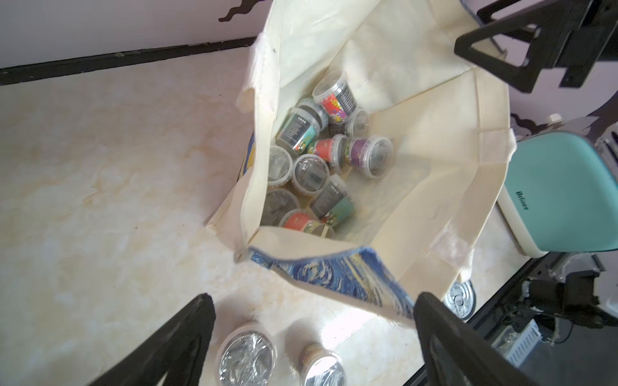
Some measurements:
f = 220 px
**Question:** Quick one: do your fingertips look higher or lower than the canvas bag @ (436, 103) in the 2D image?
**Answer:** Lower

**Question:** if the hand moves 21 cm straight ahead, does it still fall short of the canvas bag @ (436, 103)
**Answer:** Yep

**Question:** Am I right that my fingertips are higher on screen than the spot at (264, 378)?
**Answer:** Yep

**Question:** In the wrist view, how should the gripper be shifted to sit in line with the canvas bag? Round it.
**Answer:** 18 cm right, 5 cm up

